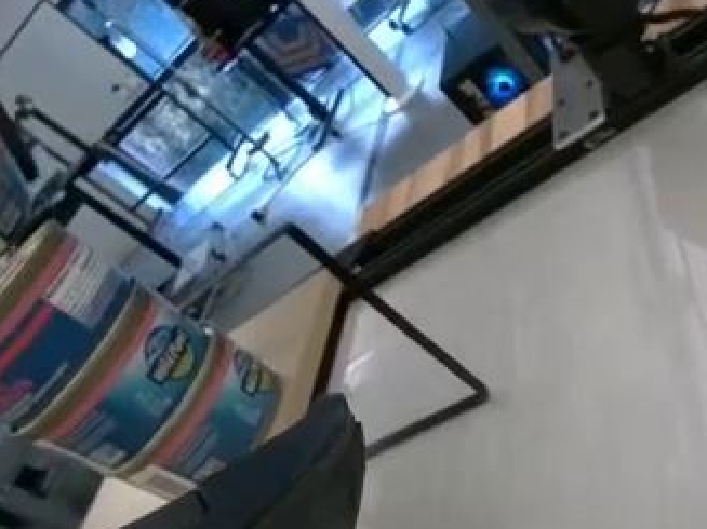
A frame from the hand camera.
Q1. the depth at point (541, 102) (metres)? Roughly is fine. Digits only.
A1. 0.7

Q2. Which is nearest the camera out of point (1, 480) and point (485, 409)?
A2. point (485, 409)

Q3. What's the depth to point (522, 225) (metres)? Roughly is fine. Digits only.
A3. 0.6

